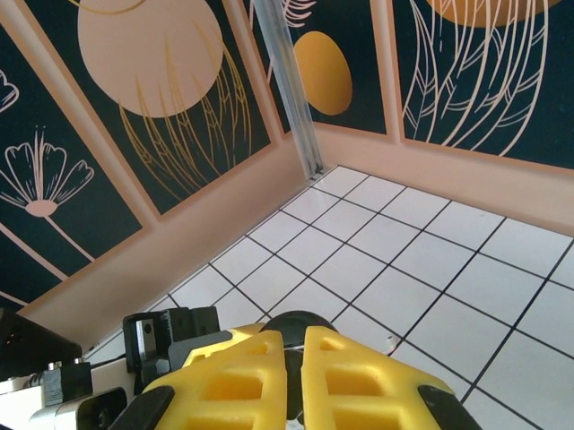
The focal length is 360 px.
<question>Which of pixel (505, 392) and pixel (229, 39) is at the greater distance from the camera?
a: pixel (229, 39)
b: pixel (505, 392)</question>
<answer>a</answer>
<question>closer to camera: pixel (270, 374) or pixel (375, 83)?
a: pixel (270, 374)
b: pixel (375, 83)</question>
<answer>a</answer>
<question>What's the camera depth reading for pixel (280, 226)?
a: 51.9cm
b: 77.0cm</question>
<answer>b</answer>
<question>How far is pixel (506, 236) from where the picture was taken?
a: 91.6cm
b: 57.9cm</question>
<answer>b</answer>
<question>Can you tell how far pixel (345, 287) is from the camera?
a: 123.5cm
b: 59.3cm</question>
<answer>b</answer>
